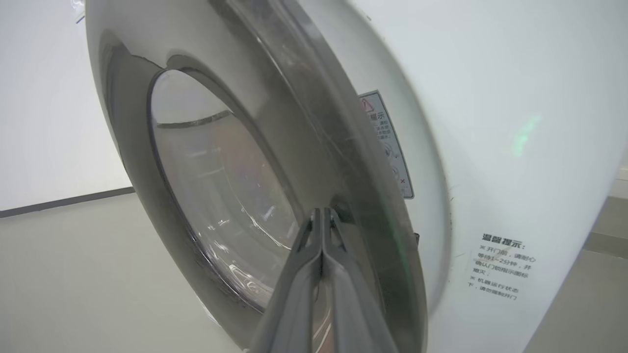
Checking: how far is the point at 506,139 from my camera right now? 14.3 centimetres
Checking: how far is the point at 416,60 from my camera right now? 15.6 centimetres
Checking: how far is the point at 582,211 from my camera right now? 12.4 centimetres
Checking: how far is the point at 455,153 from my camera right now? 16.9 centimetres
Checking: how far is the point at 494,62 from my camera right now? 12.9 centimetres
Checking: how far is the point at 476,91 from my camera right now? 14.4 centimetres
